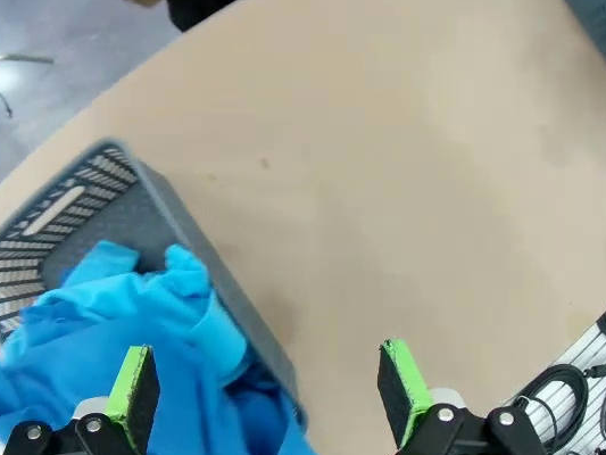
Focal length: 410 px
> What distance separates the basket at <65, 207> from the point at <553, 61>?
My estimate is 60.5 centimetres.
> Find the real distance, not the image one, between the point at <89, 298> and the point at <264, 222>.
It's about 20.4 centimetres.
> Find the distance between the point at <579, 171> and the point at <256, 196>.
Straight line: 40.7 centimetres.
> What's the range from the camera to the point at <256, 196>?
43.7 centimetres or so.
> Which is more close to camera, the point at <264, 222> or the basket at <65, 207>?
I'd say the basket at <65, 207>.
